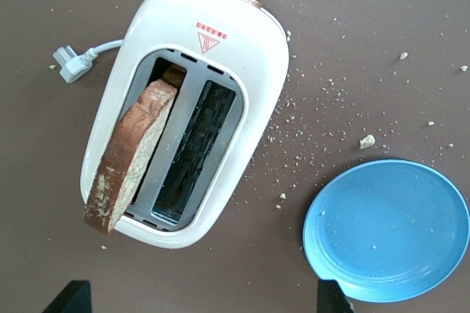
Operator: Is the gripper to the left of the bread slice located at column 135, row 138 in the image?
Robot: no
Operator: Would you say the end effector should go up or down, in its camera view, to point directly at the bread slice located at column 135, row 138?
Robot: up
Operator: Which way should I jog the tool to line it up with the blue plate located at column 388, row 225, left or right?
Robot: right
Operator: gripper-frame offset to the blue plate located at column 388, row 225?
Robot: 20.9 cm to the right, 6.9 cm down and 31.2 cm forward
